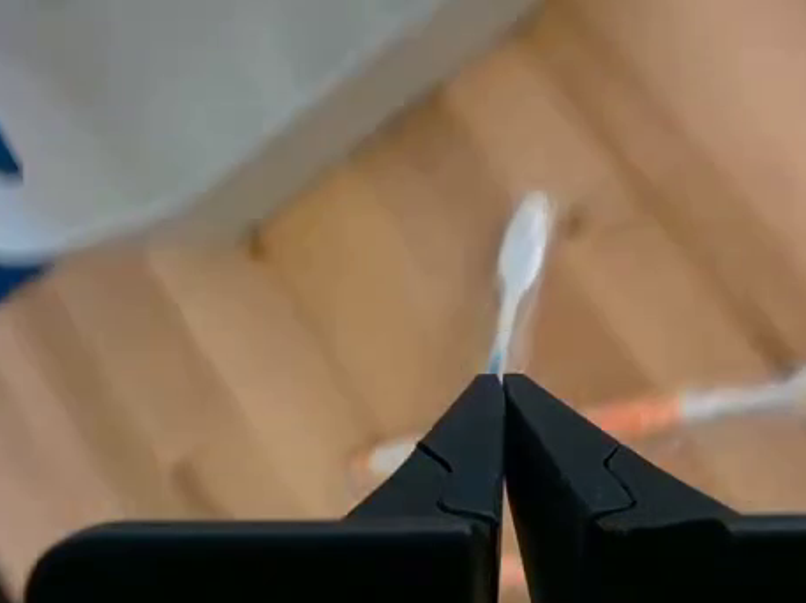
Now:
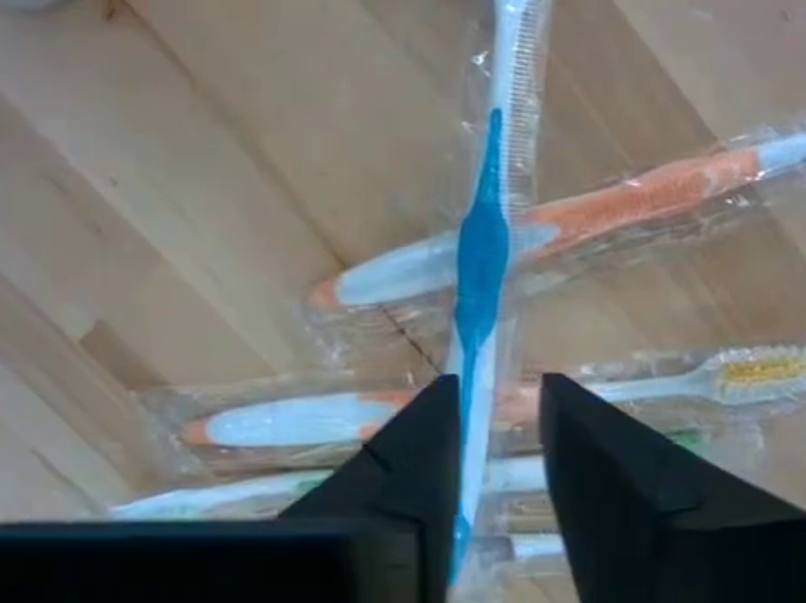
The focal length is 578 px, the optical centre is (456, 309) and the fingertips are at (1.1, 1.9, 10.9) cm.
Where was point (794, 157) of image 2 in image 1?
[708, 412]
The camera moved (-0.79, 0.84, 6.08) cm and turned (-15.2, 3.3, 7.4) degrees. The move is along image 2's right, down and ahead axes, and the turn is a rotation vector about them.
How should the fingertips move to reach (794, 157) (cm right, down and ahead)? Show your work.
In image 1: (708, 412)
Lens distortion: small
With the camera's turn undone = (708, 412) rotated by (15.2, -3.3, -7.4) degrees = (669, 227)
Parallax in x = 669 - 794 = -125 px
Pixels from centre = 669 - 456 = 213 px
Depth = (focal length × move right - pixels from centre × move ahead) / parallax = (578 × (-0.79) - 213 × 6.08) / (-125) = (-456.62 - 1295.04) / (-125) = -1751.66 / (-125) = 14.0 cm
Right of the camera ≈ 8.3 cm
Down from the camera ≈ -3.7 cm
Offset = (right, down, depth) - fingertips = (8.3, -3.7, 14.0) - (1.1, 1.9, 10.9) = (7.2, -5.6, 3.1) cm
Would closing now pinch that exact spot? no
